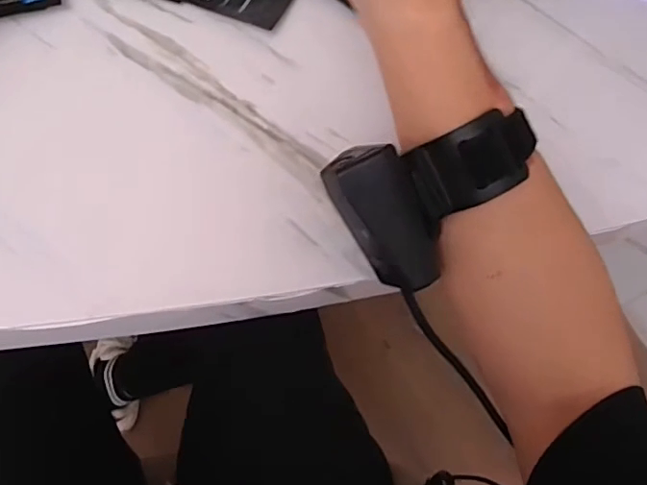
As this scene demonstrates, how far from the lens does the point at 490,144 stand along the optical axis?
0.256m

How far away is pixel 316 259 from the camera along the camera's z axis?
299mm

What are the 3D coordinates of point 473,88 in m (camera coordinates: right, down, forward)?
(0.068, -0.068, 0.256)

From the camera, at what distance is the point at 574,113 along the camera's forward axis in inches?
15.84

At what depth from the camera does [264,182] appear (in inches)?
12.04

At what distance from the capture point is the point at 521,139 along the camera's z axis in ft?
0.878

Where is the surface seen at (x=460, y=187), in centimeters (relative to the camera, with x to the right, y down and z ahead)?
(6.3, -2.4, 26.5)

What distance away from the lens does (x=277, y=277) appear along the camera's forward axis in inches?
11.36

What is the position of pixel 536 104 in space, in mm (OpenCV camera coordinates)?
(154, -96, 398)

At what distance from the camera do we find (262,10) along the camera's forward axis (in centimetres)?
35.3

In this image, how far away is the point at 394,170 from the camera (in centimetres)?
26.2

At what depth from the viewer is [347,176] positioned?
25.7 centimetres
